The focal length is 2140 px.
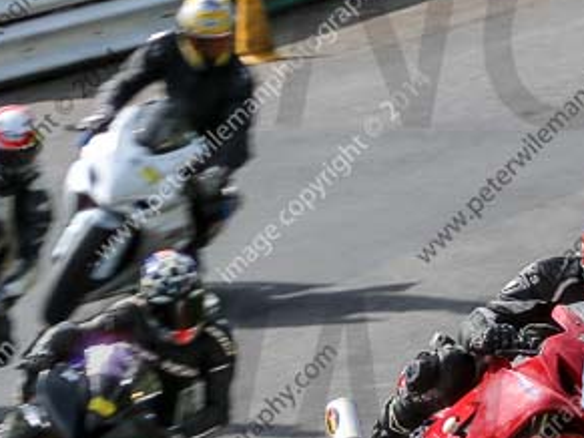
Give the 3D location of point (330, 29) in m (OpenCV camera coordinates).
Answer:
(0.32, -1.56, 17.79)

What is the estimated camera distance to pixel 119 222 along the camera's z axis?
11981 millimetres

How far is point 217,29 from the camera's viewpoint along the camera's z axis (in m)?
12.5

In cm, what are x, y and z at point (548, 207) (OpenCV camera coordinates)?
(165, -7, 1373)

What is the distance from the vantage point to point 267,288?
42.9 feet

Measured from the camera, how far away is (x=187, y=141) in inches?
487

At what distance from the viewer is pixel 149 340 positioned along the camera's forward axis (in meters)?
9.20

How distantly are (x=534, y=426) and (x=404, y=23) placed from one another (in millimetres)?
9796

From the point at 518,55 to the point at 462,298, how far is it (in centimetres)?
444

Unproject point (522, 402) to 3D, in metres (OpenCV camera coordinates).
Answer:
(0.88, 0.70, 8.15)

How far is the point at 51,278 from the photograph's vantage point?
1187 cm

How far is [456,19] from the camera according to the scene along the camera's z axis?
17.5 m

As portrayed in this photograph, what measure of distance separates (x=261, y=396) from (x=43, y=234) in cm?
143

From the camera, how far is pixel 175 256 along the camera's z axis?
931 centimetres

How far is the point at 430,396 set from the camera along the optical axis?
28.3ft

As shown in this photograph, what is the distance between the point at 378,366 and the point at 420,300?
961 millimetres

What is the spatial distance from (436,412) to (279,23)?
9764mm
